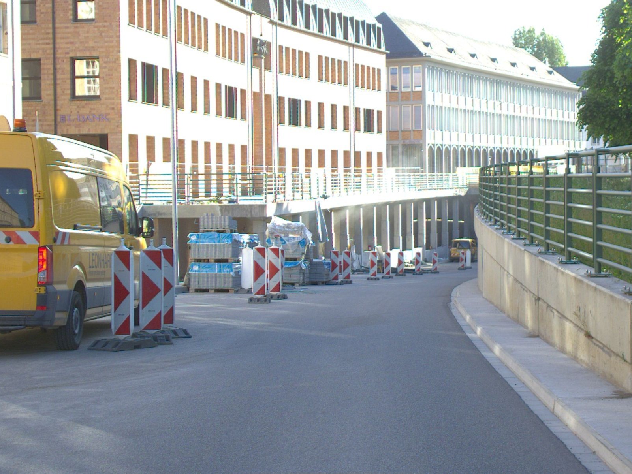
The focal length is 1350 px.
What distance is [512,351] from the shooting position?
15.0 meters

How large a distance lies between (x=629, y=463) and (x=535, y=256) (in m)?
10.4

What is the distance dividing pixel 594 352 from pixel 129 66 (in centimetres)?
5560

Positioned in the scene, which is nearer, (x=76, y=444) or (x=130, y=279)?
(x=76, y=444)

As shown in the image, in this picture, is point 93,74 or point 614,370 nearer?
point 614,370

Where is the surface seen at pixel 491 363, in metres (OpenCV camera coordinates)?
(1.88, 1.35, 14.51)

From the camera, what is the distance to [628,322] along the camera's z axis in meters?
11.1

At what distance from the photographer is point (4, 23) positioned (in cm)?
5230

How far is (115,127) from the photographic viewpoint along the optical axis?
218ft

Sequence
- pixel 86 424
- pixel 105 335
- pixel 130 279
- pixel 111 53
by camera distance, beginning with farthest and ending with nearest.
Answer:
pixel 111 53 > pixel 105 335 > pixel 130 279 > pixel 86 424

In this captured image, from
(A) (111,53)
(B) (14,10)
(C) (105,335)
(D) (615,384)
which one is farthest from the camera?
(A) (111,53)

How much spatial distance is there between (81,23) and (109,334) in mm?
50598

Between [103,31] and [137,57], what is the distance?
208 centimetres

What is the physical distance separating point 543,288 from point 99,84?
2279 inches

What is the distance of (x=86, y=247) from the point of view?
15453 mm

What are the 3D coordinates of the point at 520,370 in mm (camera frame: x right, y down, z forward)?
(2109, 1369, 13997)

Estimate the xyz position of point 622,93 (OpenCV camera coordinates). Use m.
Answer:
(12.41, -5.79, 54.79)

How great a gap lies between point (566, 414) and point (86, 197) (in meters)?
7.82

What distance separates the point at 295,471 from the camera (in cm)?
823

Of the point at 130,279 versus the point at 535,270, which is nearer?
the point at 130,279

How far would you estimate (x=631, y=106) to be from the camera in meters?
53.6

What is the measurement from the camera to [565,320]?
1523 centimetres

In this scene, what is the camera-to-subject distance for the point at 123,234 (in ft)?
58.0
